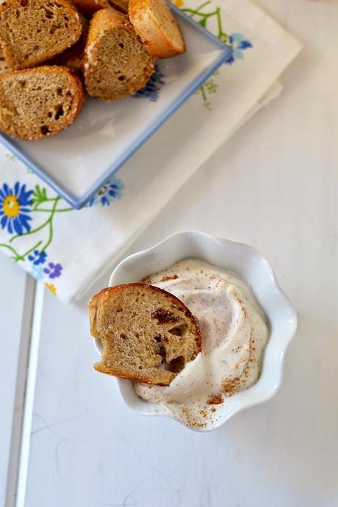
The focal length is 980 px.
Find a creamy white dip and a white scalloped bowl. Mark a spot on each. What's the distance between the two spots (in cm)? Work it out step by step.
Creamy white dip: pixel (220, 339), depth ≈ 49.1 cm
White scalloped bowl: pixel (261, 291), depth ≈ 50.8 cm
Difference across the image ≈ 3.2 cm
Depth difference = 50.8 - 49.1 = 1.7 cm
Distance = sqrt(difference across the image^2 + depth difference^2) = sqrt(3.2^2 + 1.7^2) = 3.6 cm
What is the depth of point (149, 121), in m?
0.545
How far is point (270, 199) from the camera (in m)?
0.556
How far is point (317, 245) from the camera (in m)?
0.552
